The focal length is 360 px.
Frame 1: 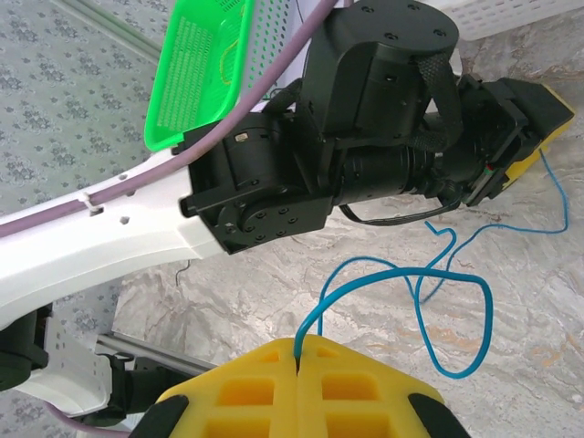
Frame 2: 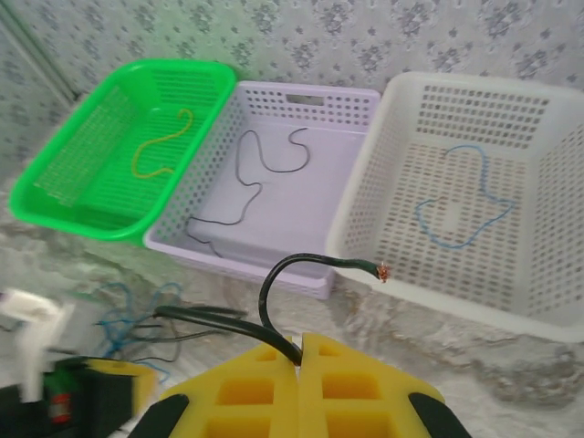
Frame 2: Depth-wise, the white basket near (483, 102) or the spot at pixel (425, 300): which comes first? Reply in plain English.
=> That would be the spot at pixel (425, 300).
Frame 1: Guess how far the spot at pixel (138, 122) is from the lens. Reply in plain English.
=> Depth: 35.9 inches.
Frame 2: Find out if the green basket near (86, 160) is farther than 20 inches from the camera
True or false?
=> True
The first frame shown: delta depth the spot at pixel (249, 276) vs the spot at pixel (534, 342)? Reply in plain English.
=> 9.4 inches farther.
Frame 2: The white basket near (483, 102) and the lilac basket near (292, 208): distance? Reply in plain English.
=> roughly 12.6 inches
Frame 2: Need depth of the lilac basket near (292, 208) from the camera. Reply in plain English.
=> Its depth is about 21.9 inches.
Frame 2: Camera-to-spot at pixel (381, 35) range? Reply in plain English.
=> That's 21.3 inches.
